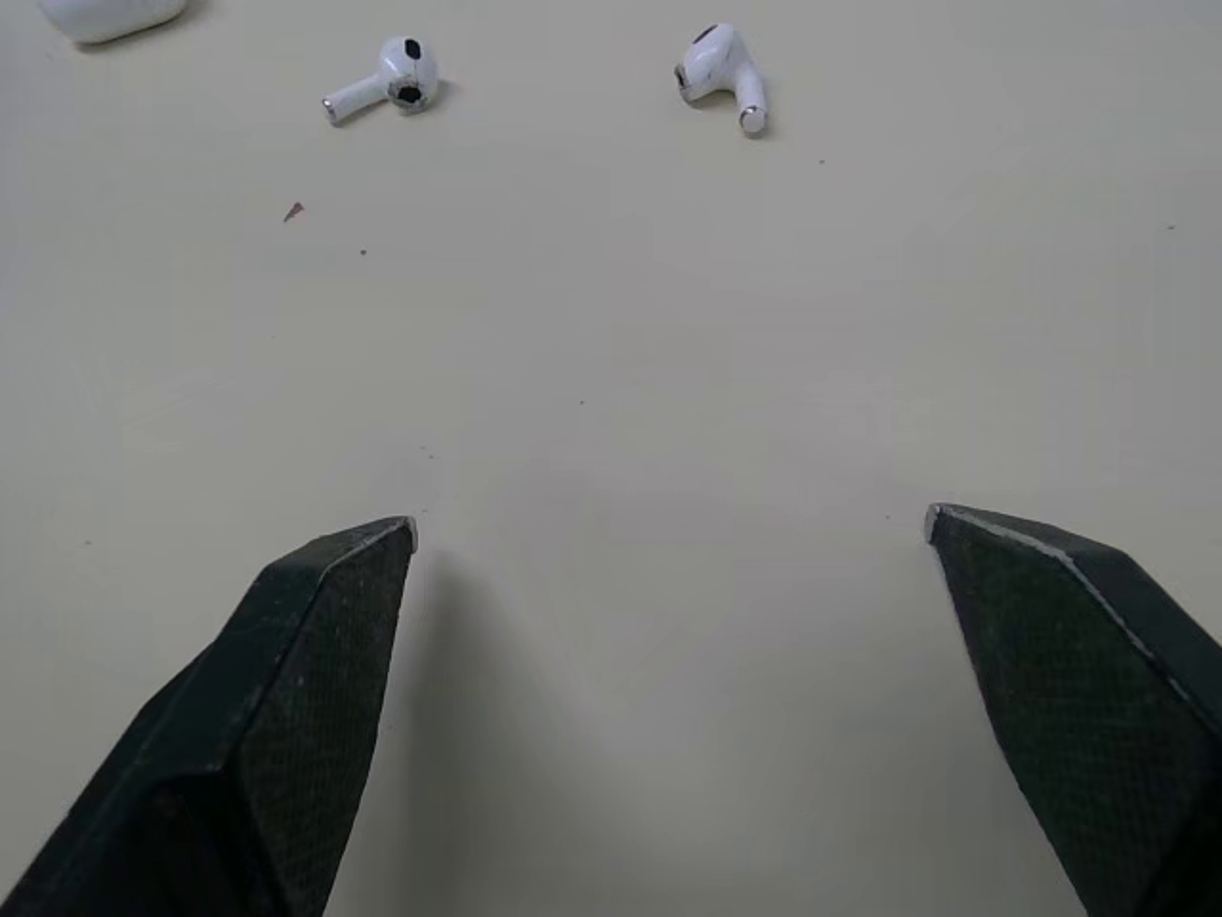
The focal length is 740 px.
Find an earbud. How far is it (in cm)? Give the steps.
Position in the image: (715, 65)
Edges: (689, 102), (756, 69)
Apparent span = √((756 - 689)² + (102 - 69)²) = 75 px
Real span ≈ 1.6 cm
Depth = focal length × real span / apparent span = 740 × 1.6 / 75 = 15.8 cm
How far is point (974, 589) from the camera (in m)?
0.088
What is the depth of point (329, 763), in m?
0.070
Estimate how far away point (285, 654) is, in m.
0.063
